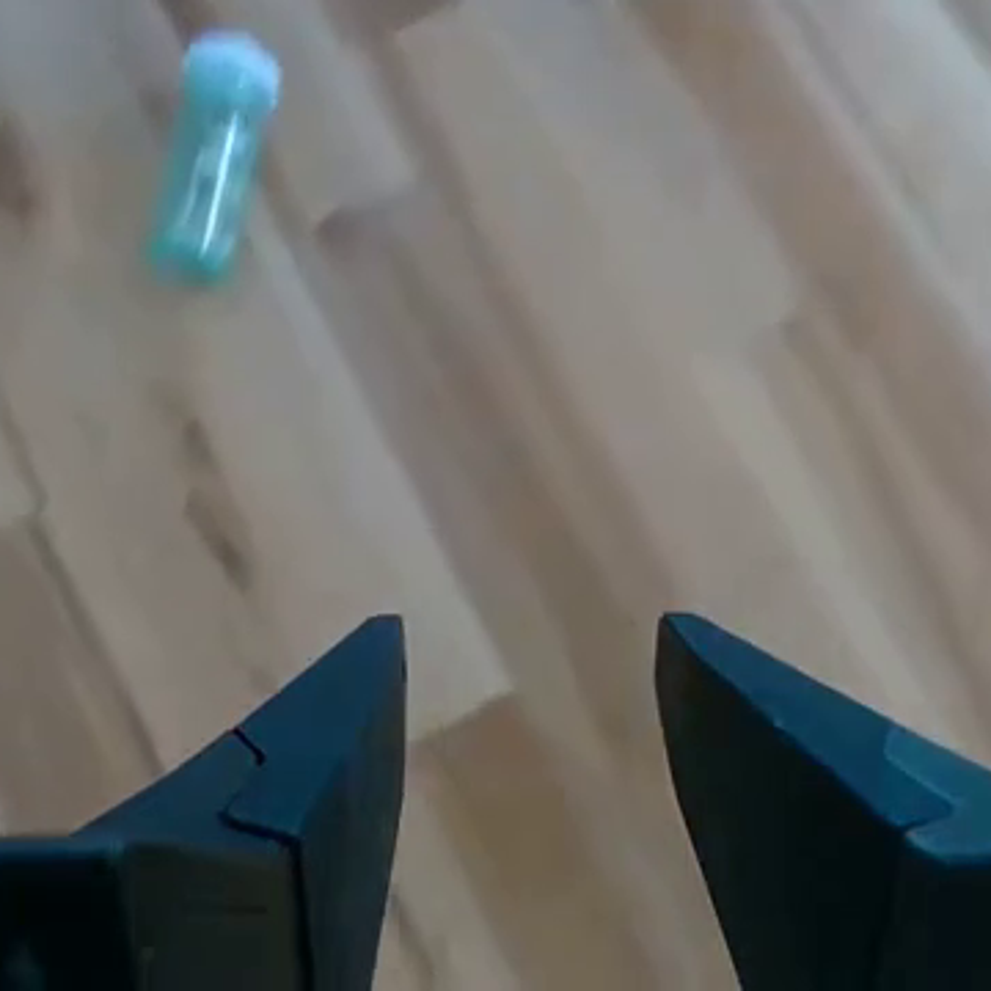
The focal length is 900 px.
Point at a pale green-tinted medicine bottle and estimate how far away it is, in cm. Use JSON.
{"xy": [232, 78], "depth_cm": 24.7}
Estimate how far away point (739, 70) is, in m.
0.276
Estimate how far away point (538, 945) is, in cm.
22.6
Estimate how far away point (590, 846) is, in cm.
23.1
